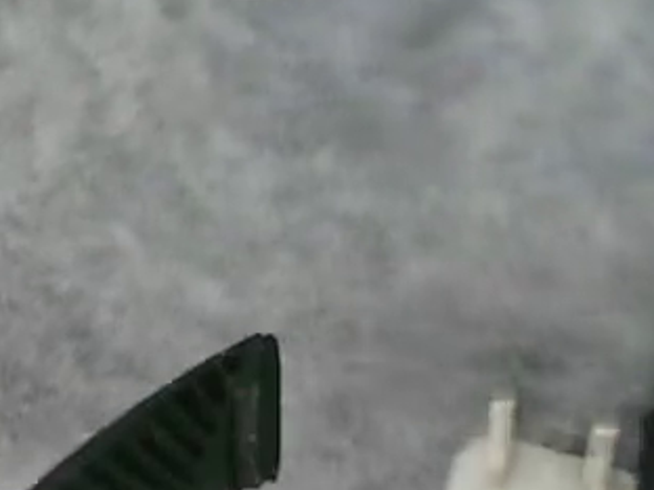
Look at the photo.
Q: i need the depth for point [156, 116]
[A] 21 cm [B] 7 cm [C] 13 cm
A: [C] 13 cm
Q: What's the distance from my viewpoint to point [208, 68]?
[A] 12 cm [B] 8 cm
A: [A] 12 cm
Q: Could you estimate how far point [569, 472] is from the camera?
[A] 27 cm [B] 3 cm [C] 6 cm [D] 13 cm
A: [D] 13 cm
